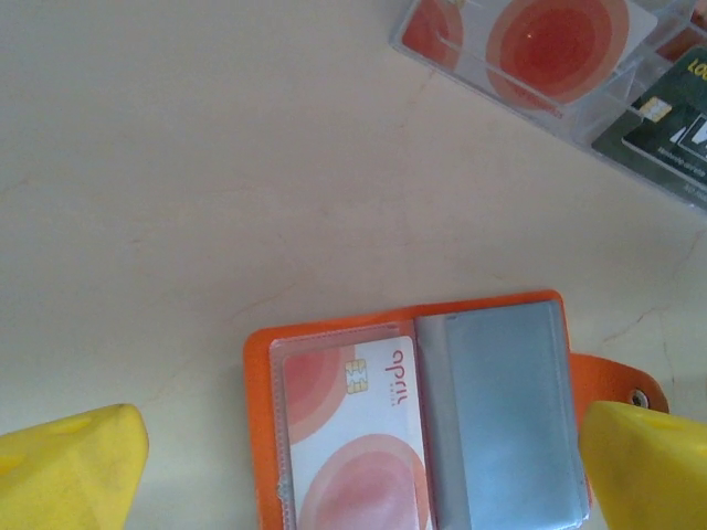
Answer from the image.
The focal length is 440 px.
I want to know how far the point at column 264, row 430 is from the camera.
Roughly 155 millimetres.
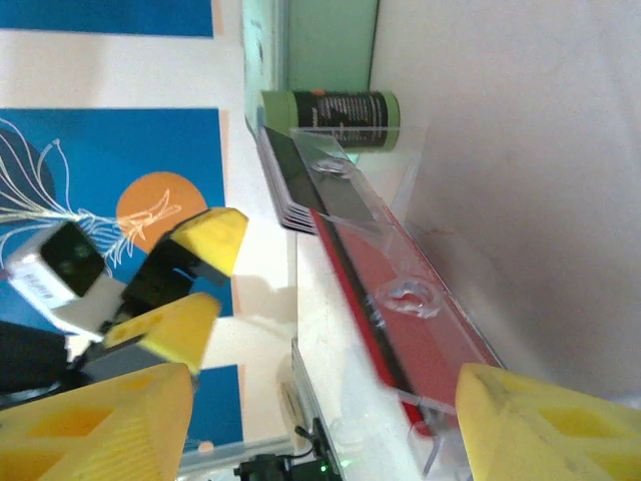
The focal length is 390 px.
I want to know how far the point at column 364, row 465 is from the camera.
Roughly 465 millimetres.
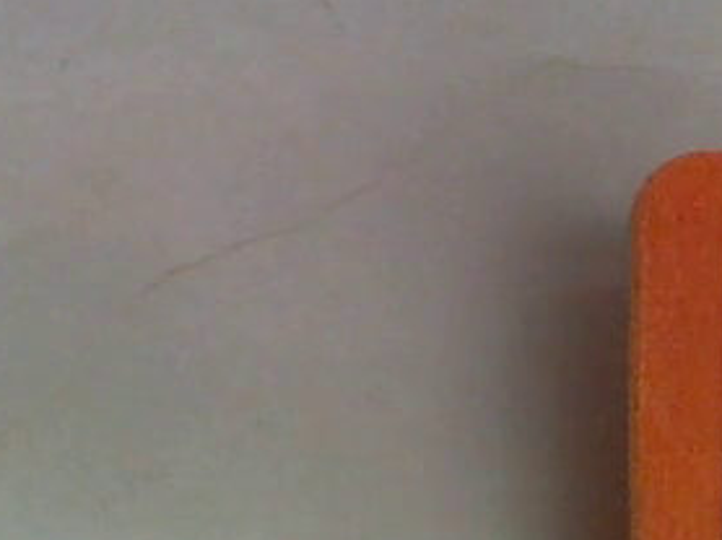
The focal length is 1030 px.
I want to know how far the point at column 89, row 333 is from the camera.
Roughly 100 millimetres.
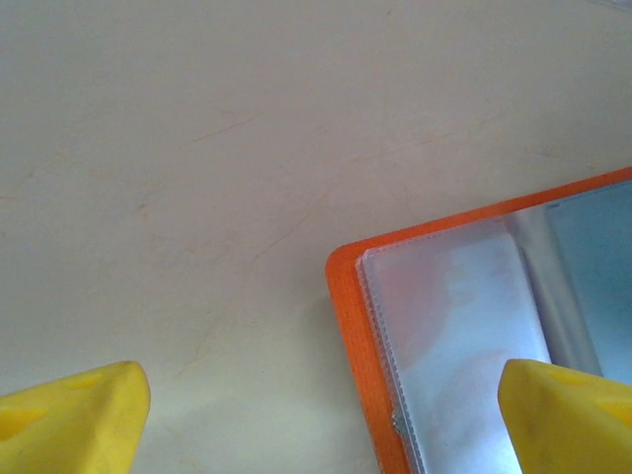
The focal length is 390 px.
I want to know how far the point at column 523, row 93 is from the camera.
Roughly 146 millimetres.
